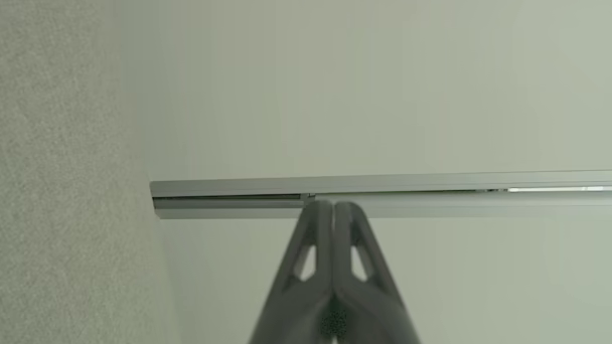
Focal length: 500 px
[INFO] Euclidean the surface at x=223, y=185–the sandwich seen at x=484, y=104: no sandwich in view
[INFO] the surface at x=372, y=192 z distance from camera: 0.746 m
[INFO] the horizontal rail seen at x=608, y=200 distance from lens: 0.668 m
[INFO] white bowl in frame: no
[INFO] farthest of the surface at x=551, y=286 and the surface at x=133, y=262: the surface at x=551, y=286
